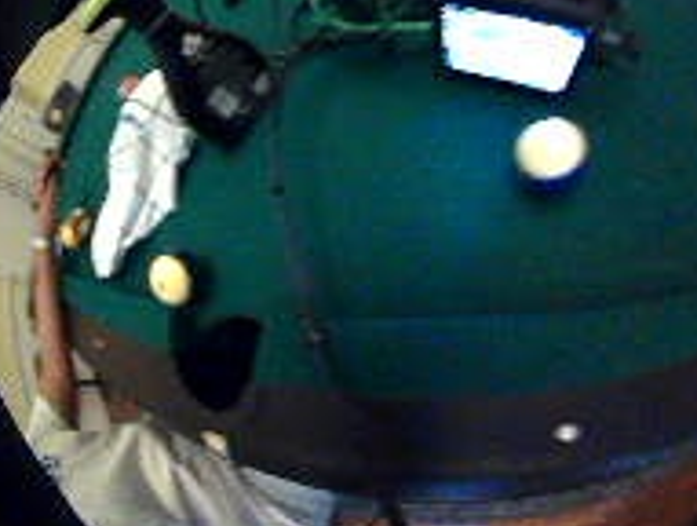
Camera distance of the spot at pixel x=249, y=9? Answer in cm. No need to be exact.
38 centimeters from the camera.
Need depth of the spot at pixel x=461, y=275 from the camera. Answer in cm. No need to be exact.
Somewhere near 21 centimeters.
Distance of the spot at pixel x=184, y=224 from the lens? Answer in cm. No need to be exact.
Depth: 33 centimeters.
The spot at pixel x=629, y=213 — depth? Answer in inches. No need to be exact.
Looks like 6 inches.
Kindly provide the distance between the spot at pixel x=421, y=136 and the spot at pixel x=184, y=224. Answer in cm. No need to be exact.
roughly 29 centimeters
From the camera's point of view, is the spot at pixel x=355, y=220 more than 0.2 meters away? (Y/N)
Y
